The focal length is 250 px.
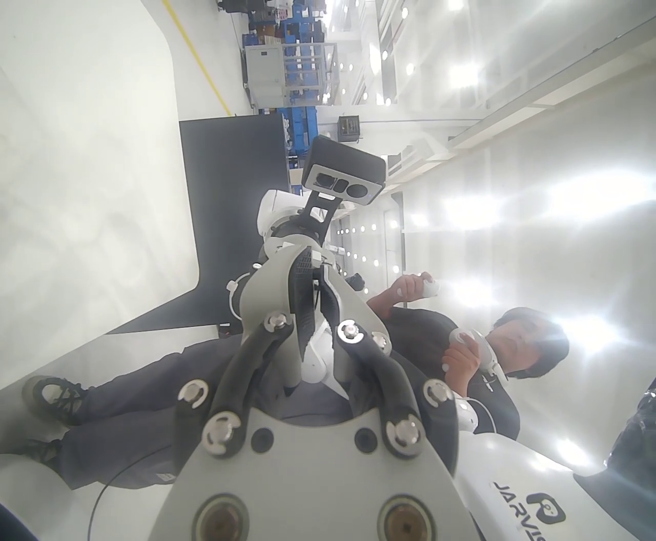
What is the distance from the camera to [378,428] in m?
0.062

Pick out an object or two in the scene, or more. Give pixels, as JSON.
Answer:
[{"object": "seated person", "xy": [461, 353]}]

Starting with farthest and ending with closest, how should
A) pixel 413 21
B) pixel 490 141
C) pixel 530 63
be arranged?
pixel 413 21 → pixel 490 141 → pixel 530 63

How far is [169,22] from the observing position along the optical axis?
1.813m

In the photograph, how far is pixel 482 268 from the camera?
4796mm

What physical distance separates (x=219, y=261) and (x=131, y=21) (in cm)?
64.4

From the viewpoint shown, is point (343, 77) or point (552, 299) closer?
point (552, 299)

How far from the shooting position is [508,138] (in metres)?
4.070

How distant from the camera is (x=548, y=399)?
363.4 centimetres

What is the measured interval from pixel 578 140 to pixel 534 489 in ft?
15.523

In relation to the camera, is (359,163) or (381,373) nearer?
(381,373)

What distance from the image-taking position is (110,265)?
33.4 centimetres

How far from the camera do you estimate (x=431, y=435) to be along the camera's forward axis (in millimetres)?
63

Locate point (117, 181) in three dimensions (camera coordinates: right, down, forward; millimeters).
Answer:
(-306, -135, 358)

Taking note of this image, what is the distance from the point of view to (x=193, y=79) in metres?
2.319

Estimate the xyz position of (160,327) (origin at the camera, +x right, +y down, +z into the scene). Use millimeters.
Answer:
(-584, 210, 886)

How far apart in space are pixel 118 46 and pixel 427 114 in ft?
21.172

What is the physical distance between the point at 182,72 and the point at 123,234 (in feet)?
8.509
